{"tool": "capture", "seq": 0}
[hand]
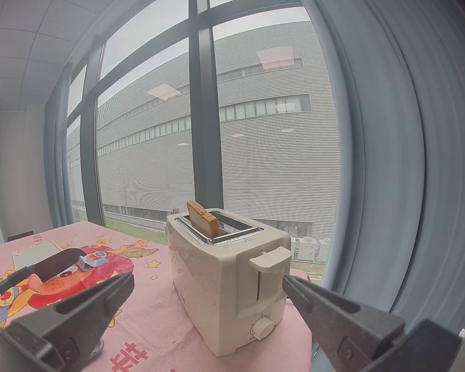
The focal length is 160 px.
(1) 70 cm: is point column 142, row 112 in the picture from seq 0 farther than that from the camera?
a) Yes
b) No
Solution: a
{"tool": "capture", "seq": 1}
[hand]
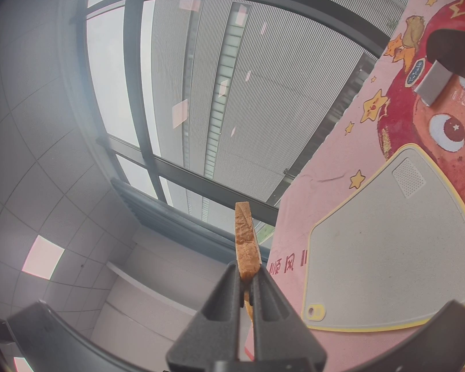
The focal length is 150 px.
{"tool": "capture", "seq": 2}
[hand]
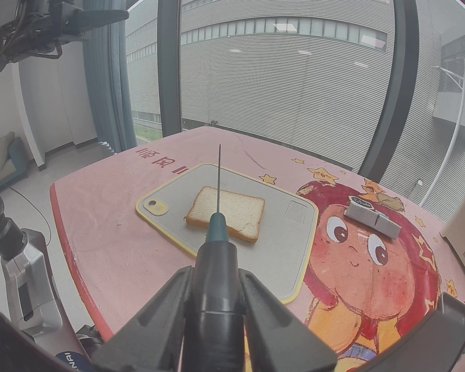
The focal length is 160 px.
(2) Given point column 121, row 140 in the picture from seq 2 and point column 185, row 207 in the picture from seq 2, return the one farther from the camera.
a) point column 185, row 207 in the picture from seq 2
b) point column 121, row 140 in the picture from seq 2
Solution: b
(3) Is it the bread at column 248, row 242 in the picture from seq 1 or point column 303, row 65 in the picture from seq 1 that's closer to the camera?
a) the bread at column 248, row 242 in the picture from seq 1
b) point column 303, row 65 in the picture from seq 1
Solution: a
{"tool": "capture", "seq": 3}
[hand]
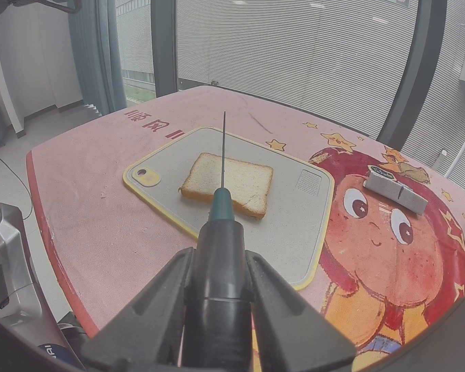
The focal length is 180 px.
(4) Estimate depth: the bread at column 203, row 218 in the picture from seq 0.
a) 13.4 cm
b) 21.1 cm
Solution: b
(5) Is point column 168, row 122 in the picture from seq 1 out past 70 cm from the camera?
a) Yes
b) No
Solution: a
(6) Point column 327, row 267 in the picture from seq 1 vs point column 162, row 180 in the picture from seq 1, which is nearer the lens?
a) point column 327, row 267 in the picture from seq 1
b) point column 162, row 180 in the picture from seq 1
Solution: a
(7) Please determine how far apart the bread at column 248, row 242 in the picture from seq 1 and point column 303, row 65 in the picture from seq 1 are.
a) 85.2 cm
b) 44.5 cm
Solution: a
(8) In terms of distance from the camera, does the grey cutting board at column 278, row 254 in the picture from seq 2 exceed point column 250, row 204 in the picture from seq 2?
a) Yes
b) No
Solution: b
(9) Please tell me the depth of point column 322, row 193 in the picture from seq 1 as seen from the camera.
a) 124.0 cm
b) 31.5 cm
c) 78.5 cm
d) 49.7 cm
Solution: b
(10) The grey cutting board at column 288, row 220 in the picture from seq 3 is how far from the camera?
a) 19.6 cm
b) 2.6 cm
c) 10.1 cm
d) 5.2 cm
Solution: a
